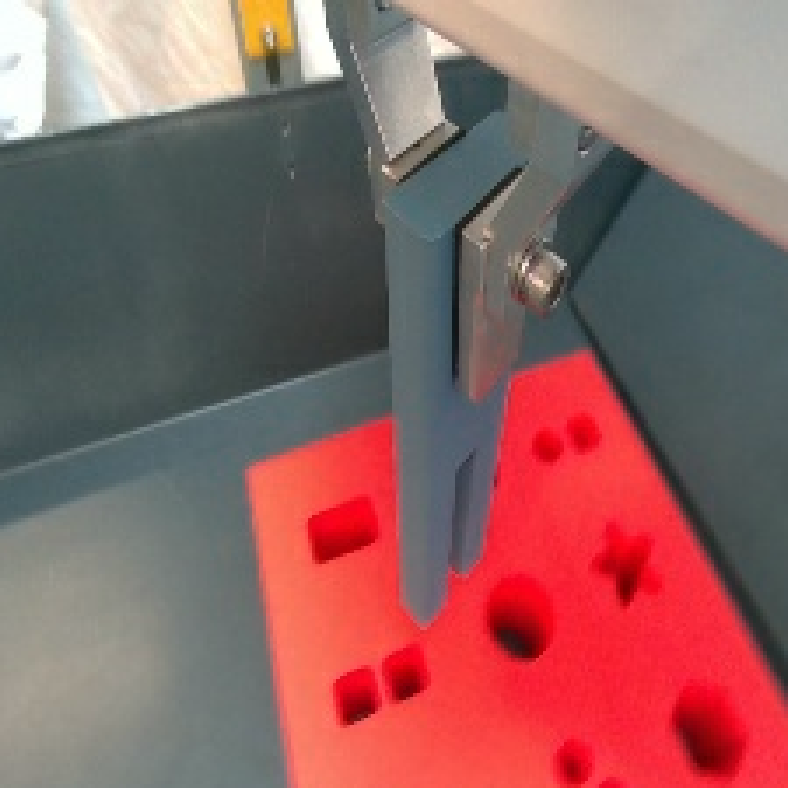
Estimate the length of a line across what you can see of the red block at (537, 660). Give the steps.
True span: about 22.9 cm
Opposite edges: (286, 744), (725, 598)
Apparent span = sqrt((725 - 286)^2 + (744 - 598)^2) = 463 px
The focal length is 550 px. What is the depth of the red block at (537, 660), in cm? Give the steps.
Depth = focal length * true span / apparent span = 550 * 22.9 / 463 = 27.2 cm
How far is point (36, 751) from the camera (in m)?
0.289
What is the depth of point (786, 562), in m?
0.322
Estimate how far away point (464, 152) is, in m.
0.121
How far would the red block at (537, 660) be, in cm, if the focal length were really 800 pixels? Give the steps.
Depth = focal length * true span / apparent span = 800 * 22.9 / 463 = 39.6 cm
